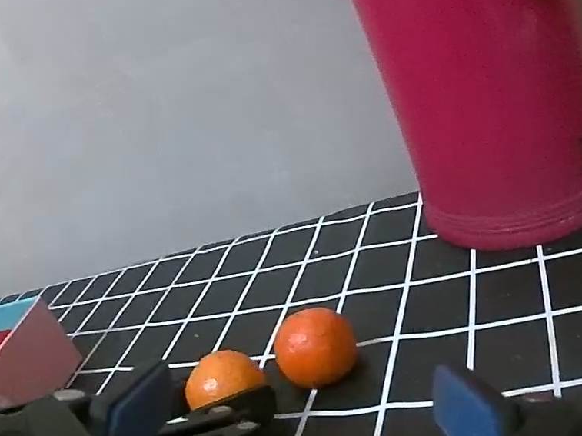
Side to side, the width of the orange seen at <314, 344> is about 3.8 cm.
